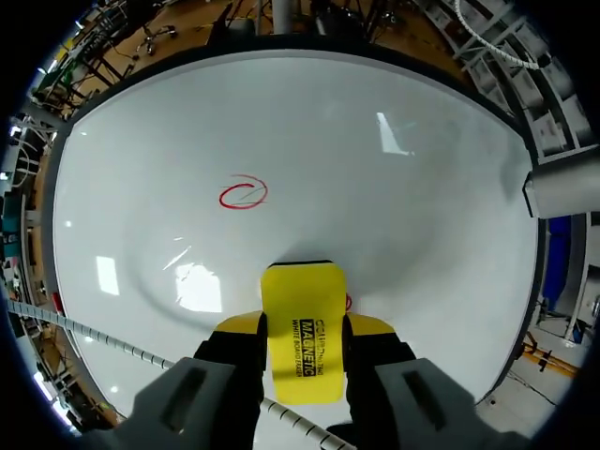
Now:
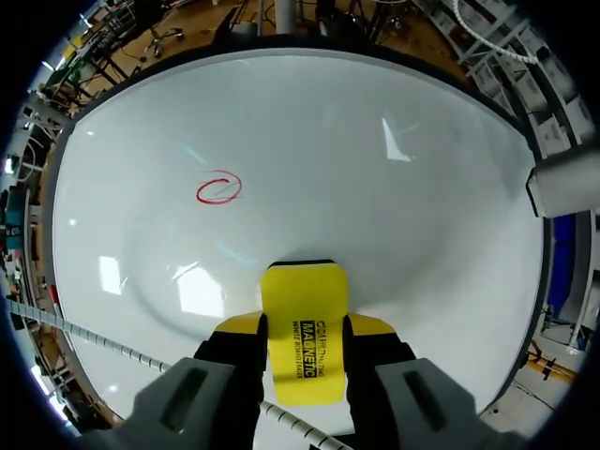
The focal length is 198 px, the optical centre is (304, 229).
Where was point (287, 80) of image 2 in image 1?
[304, 84]
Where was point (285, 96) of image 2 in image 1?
[303, 100]
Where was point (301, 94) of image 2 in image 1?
[319, 99]
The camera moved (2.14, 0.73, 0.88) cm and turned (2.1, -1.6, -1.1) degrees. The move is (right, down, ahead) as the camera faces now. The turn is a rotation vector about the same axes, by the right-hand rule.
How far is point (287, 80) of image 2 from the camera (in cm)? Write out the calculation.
In image 1: (304, 84)
Lens distortion: too large to triangulate
Depth by eye ≈ 13.7 cm
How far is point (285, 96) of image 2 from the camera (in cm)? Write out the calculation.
In image 1: (303, 100)
Lens distortion: too large to triangulate
Depth by eye ≈ 13.6 cm
